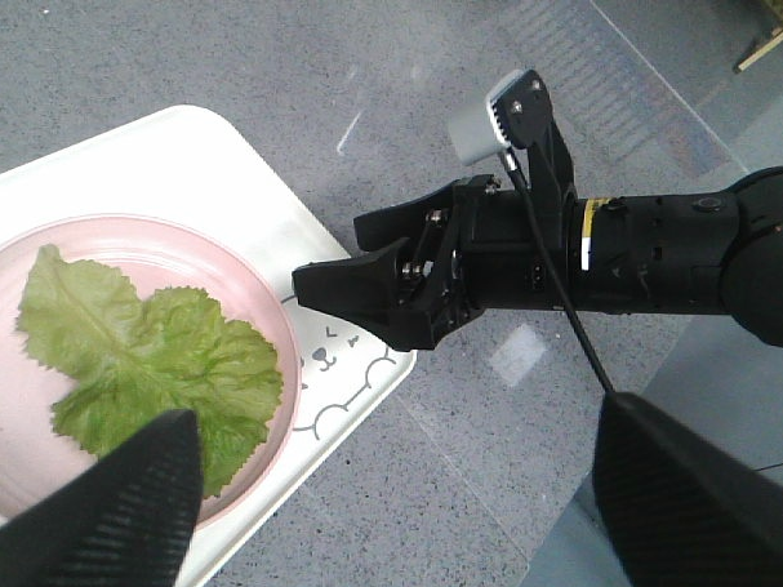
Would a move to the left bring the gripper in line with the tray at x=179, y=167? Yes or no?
yes
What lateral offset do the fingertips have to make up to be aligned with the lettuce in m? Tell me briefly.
0.142 meters to the left, approximately.
